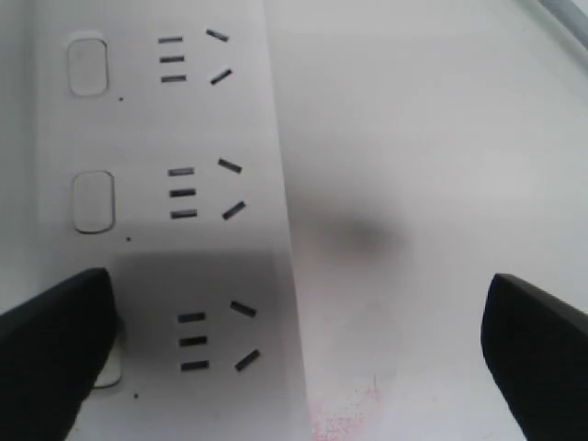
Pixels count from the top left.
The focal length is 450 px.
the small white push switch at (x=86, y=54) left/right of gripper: left
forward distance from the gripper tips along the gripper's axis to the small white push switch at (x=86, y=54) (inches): 1.4
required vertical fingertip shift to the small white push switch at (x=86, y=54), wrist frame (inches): up by 2.7
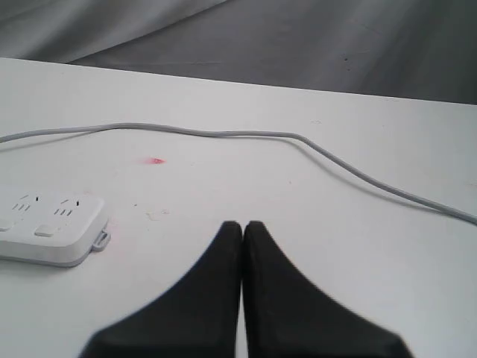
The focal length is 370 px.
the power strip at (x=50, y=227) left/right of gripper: left
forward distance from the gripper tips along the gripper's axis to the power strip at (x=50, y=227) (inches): 7.5
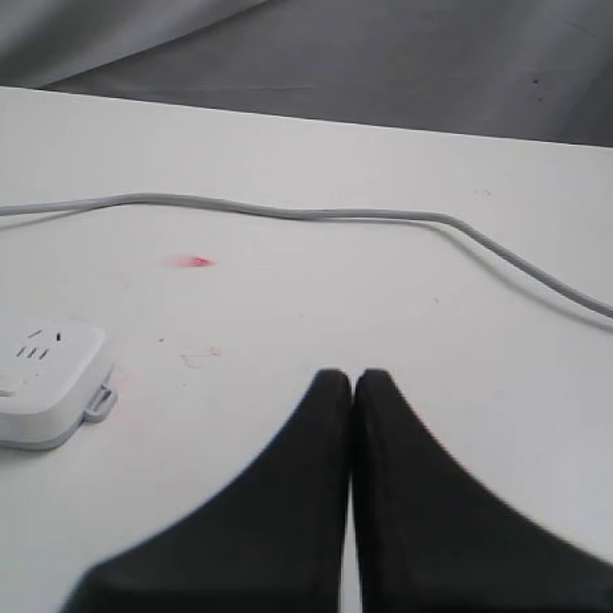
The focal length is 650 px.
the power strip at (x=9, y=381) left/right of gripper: left
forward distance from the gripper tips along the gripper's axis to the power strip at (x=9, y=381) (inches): 7.5
